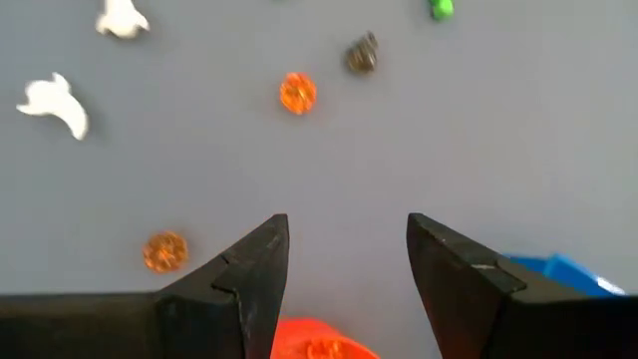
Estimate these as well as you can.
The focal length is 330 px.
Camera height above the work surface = 8.2 inches.
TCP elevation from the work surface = 4.2 inches.
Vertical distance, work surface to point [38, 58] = 0.0 inches.
